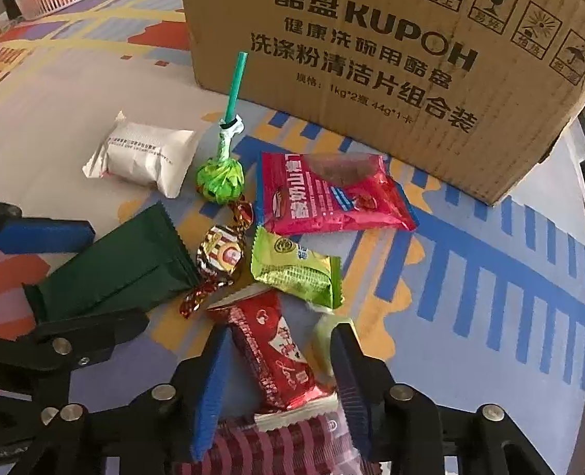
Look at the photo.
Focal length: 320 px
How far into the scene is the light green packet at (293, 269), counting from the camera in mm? Approximately 133 millimetres.
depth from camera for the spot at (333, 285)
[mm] Close to 137 millimetres.
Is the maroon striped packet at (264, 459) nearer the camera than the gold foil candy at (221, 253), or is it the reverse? The maroon striped packet is nearer the lens.
